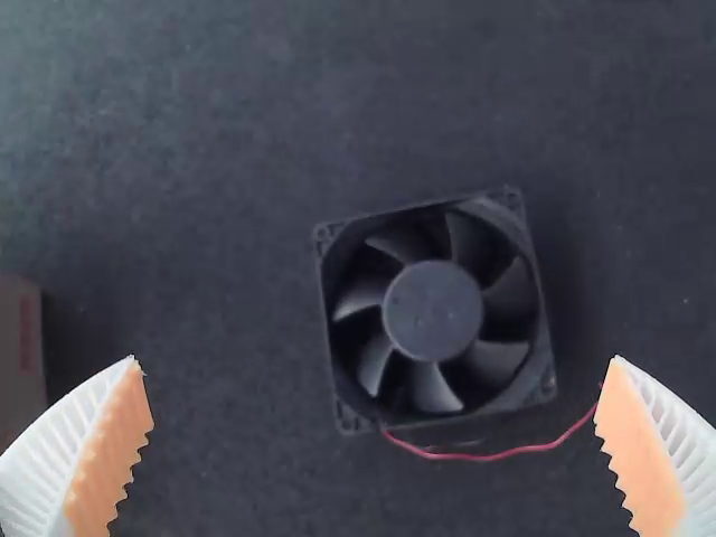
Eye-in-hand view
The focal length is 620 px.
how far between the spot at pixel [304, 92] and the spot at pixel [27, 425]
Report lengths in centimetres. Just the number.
24
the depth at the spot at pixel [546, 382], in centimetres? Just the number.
24
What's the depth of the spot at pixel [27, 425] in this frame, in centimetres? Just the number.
29
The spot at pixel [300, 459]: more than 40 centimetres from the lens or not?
No
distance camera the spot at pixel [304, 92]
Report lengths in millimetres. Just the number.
323
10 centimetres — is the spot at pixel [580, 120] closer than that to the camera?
No
